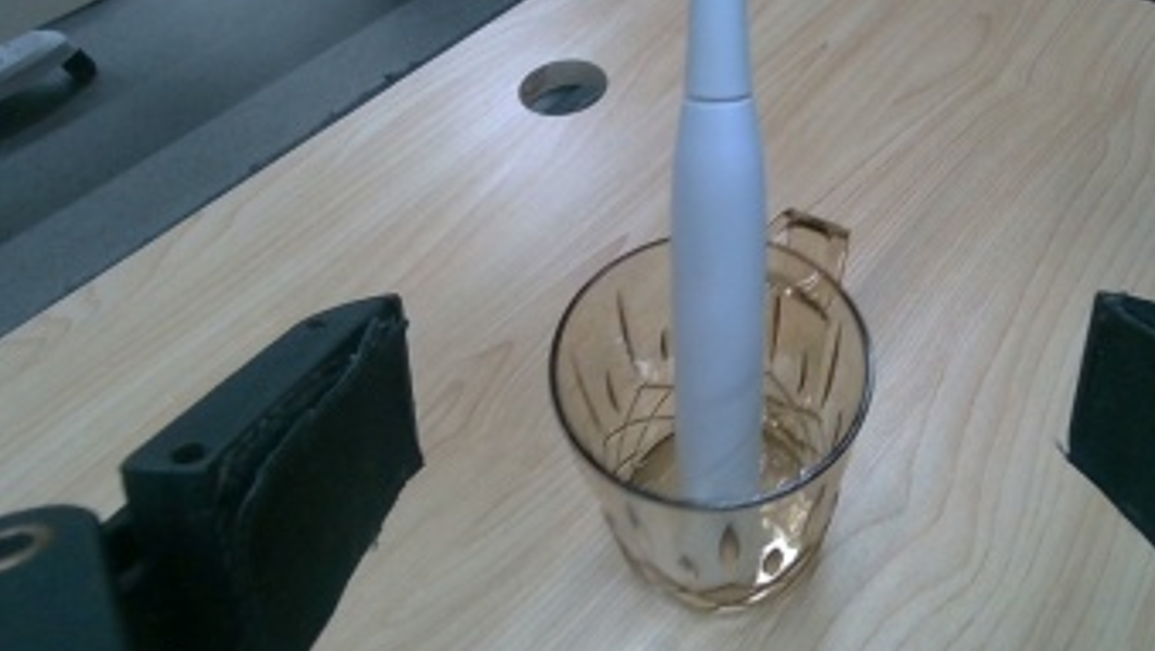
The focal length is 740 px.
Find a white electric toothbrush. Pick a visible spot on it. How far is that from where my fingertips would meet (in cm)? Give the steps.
Where the fingertips would meet: at (724, 332), depth ≈ 11.4 cm
White electric toothbrush: at (717, 172), depth ≈ 16.6 cm
Ahead = object depth - fingertip depth = 16.6 - 11.4 = 5.2 cm
Right of the fingertips ≈ 0.3 cm
Down from the fingertips ≈ -3.2 cm
Distance = sqrt(ahead^2 + right^2 + down^2) = sqrt(5.2^2 + 0.3^2 + (-3.2)^2) = 6.1 cm
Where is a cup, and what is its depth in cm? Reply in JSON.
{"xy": [724, 553], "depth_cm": 17.8}
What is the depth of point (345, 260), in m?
0.34
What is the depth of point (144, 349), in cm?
31.9
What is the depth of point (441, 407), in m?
0.29
